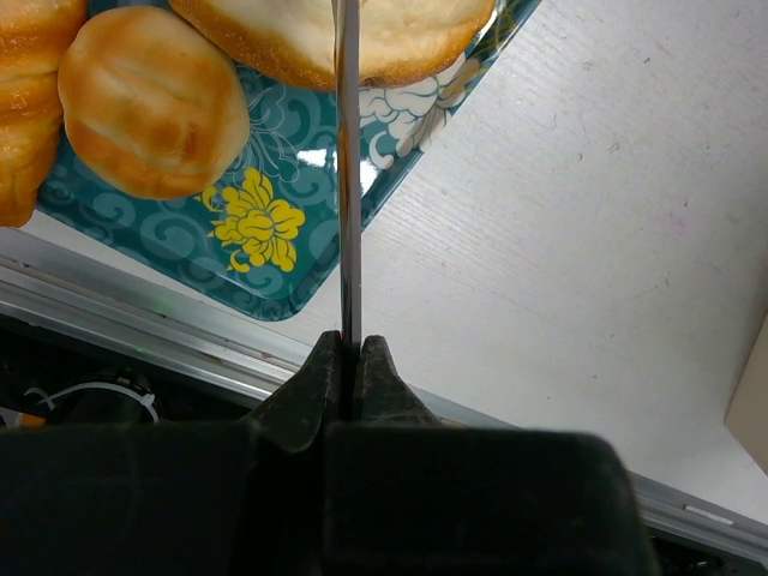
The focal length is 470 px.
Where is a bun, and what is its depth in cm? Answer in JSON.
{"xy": [153, 99], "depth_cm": 18.8}
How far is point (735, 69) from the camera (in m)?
0.25
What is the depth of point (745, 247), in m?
0.31
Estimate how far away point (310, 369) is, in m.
0.11
